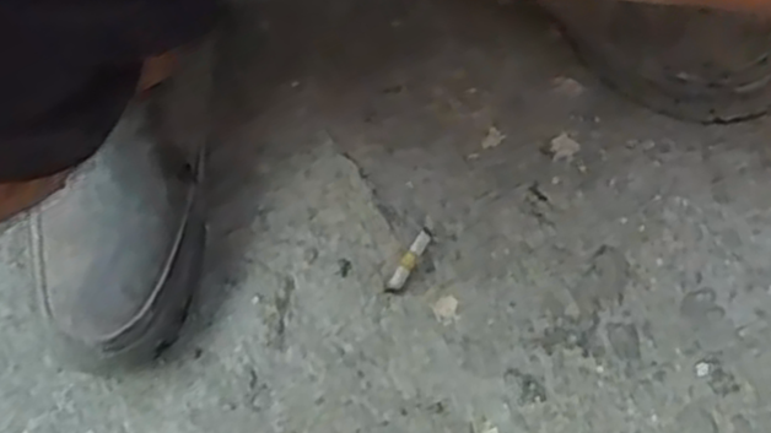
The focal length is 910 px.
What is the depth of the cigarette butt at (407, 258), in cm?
52.5
